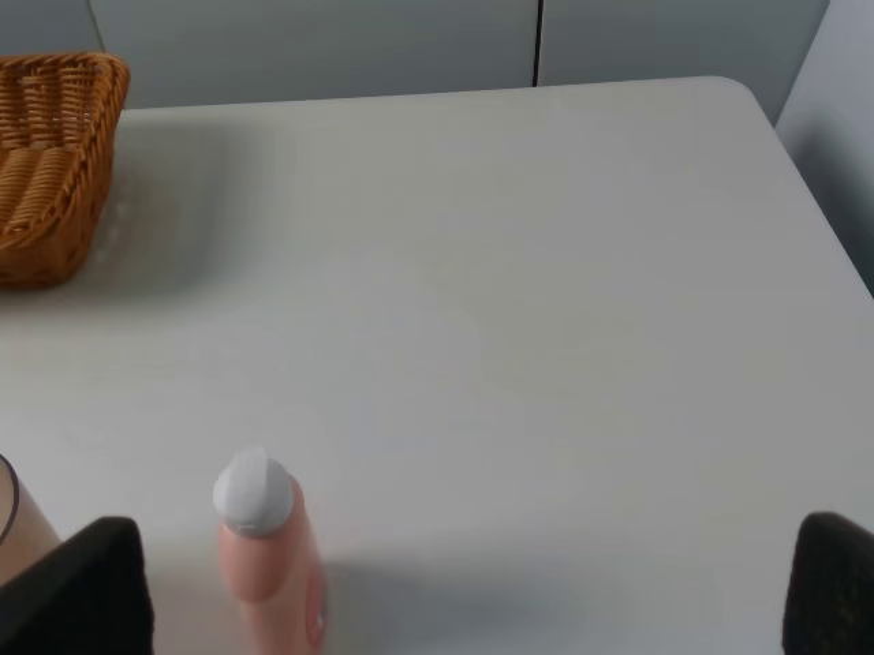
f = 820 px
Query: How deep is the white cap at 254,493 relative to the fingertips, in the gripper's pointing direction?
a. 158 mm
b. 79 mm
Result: a.
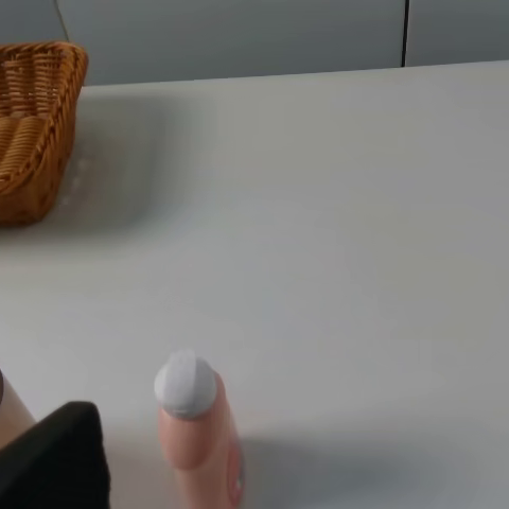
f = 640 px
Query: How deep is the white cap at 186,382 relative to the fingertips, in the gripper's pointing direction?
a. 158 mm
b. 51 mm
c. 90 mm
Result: a.
